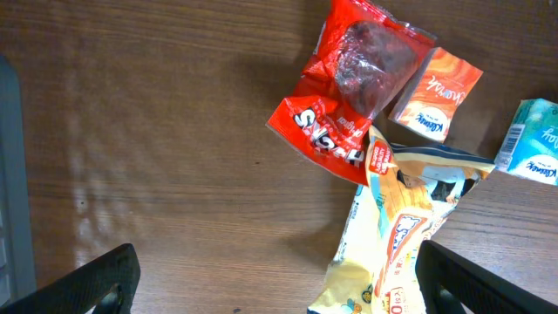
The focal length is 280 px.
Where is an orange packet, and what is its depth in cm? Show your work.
Position in the image: (438, 87)
Edge pixels: (415, 131), (456, 57)
Apparent span = √((456 − 415)² + (131 − 57)²) = 85 px
True span ≈ 7.3 cm
Distance = focal length × true span / apparent span = 280 × 7.3 / 85 = 24.0 cm
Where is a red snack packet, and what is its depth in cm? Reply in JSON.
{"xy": [372, 49], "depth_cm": 24.1}
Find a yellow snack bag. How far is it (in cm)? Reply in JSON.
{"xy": [421, 177], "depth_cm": 23.9}
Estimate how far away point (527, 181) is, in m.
0.31
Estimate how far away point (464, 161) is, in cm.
24.6
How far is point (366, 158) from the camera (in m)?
0.24
